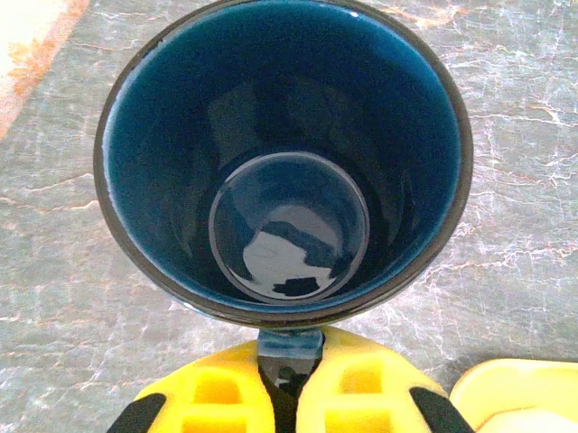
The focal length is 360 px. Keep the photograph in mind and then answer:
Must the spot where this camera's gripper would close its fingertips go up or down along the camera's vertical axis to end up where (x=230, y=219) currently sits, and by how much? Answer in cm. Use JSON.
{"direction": "up", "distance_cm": 3.4}

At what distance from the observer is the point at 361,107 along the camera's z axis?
112 mm

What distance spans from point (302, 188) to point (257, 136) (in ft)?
0.085

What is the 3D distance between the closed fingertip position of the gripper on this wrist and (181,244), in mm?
44

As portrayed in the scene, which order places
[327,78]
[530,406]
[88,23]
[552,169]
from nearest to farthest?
[327,78] → [530,406] → [552,169] → [88,23]

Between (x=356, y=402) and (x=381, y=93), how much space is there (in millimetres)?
81

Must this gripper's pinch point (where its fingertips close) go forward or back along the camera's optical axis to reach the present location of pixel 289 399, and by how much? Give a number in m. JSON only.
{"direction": "back", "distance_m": 0.021}

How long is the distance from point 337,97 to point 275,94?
2.0 centimetres

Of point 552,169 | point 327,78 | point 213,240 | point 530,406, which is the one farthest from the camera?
point 552,169

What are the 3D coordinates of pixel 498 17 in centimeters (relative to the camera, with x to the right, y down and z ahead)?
(16.1, -15.0, 26.5)

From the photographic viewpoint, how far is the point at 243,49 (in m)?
0.101

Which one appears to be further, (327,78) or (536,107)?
(536,107)

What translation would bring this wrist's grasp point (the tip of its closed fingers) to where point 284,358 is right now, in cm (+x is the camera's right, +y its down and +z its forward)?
(-0.1, -0.4, -1.8)

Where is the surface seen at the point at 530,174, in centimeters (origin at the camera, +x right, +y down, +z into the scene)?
(16.1, -2.8, 23.1)

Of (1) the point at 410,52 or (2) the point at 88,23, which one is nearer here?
(1) the point at 410,52

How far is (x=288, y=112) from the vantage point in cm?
12.3

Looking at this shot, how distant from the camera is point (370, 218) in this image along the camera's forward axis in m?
0.131

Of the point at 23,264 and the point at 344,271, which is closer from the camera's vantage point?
the point at 344,271

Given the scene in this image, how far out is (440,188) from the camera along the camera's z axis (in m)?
0.085

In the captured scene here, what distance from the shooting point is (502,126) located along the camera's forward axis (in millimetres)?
241

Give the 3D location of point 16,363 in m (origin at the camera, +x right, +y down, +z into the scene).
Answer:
(-0.171, 0.094, 0.225)

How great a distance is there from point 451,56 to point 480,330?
192 mm

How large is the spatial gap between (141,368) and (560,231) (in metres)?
0.275

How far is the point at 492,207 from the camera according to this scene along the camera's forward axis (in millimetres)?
227

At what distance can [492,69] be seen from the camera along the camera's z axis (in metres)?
0.253

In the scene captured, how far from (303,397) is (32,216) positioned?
10.49 inches

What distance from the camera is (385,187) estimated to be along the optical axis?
121mm
